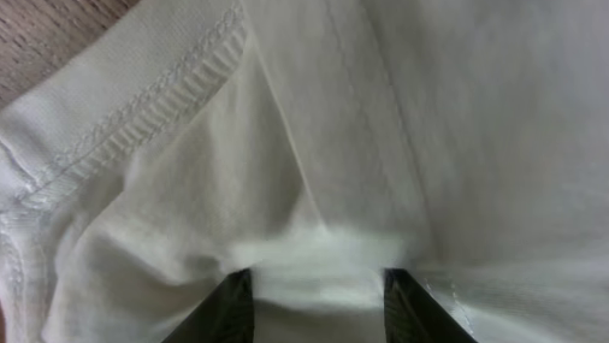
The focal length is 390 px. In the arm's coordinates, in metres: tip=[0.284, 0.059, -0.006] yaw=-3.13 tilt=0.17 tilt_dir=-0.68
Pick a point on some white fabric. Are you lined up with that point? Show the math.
White fabric: at (370, 101)
Going straight down, the gripper lands at: (320, 275)
Gap right in the picture ≈ 0.011 m
Gap up in the picture ≈ 0.045 m
Picture right, in the arm's axes = (cos(yaw), sin(yaw)) = (cos(-3.13), sin(-3.13)) = (-1.000, -0.012)
Picture up, in the arm's axes = (-sin(yaw), cos(yaw)) = (0.012, -1.000)
Move = gap right × picture right + gap up × picture up = 0.011 × (-1.000, -0.012) + 0.045 × (0.012, -1.000) = (-0.010, -0.045) m
Goal = tip + move = (0.284, 0.059) + (-0.010, -0.045) = (0.274, 0.014) m
Length of the move = √((-0.010)² + (-0.045)²) = 0.046 m
Lined up (within 0.02 m)? 0.046 ≥ 0.02, so no
